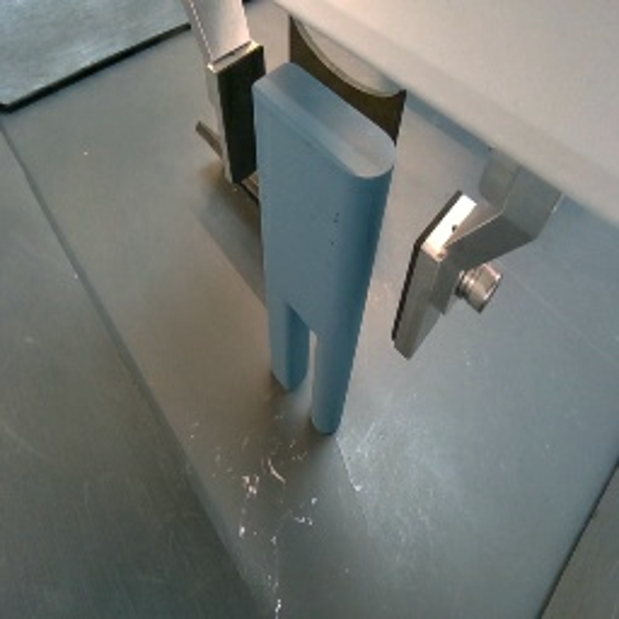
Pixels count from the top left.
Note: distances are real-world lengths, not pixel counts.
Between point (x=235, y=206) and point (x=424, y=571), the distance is 0.236 metres.
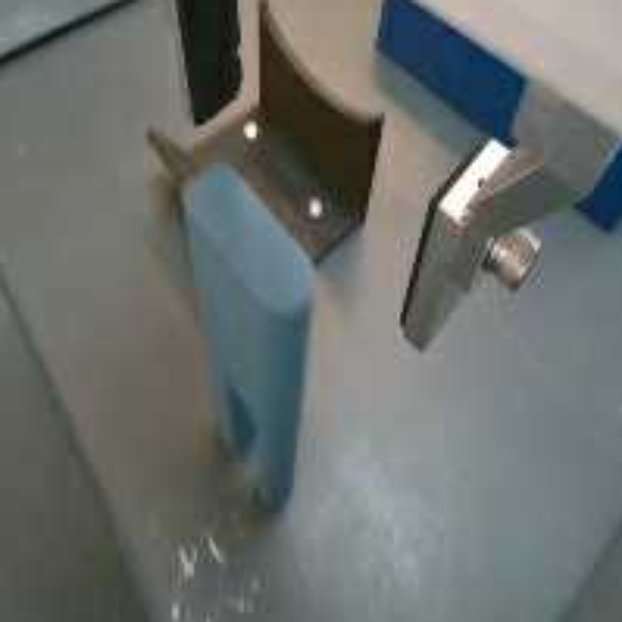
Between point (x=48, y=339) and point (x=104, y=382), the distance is 0.046 metres.
